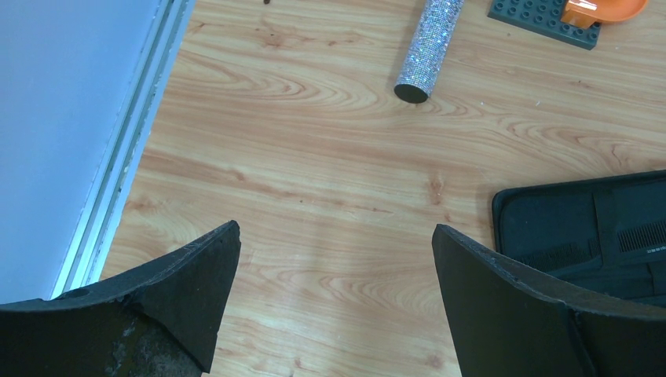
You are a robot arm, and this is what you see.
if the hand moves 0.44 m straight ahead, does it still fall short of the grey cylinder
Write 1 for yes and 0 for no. 0
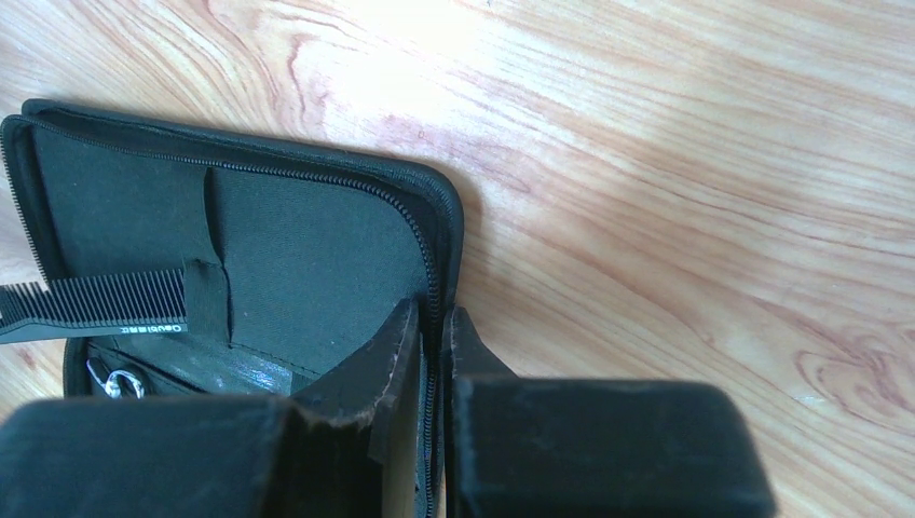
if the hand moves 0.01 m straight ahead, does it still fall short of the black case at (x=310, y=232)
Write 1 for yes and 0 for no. 1
